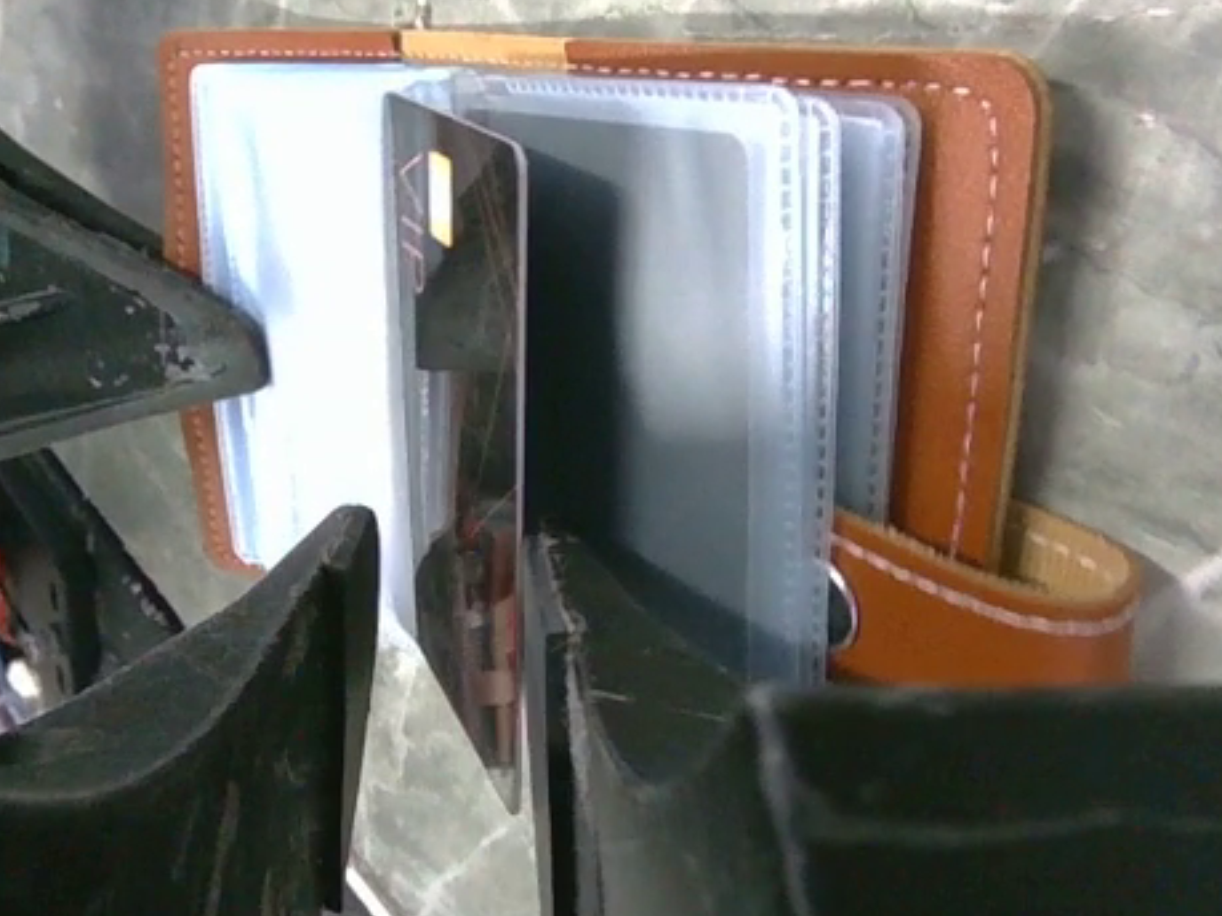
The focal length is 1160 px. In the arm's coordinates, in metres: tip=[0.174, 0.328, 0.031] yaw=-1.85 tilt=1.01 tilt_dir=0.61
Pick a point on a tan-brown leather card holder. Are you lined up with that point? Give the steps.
Tan-brown leather card holder: pixel (994, 592)
Where the gripper would land if lowered straight down: (450, 538)
Gap right in the picture ≈ 0.066 m
Gap up in the picture ≈ 0.016 m (measured parallel to the ground, though from here the point appears below the landing spot)
Picture right, in the arm's axes = (cos(yaw), sin(yaw)) = (cos(-1.85), sin(-1.85)) = (-0.276, -0.961)
Picture up, in the arm's axes = (-sin(yaw), cos(yaw)) = (0.961, -0.276)
Move = gap right × picture right + gap up × picture up = 0.066 × (-0.276, -0.961) + 0.016 × (0.961, -0.276) = (-0.003, -0.068) m
Target = tip + move = (0.174, 0.328) + (-0.003, -0.068) = (0.171, 0.260) m
Length of the move = √((-0.003)² + (-0.068)²) = 0.068 m
Lined up (within 0.02 m)? 0.068 ≥ 0.02, so no
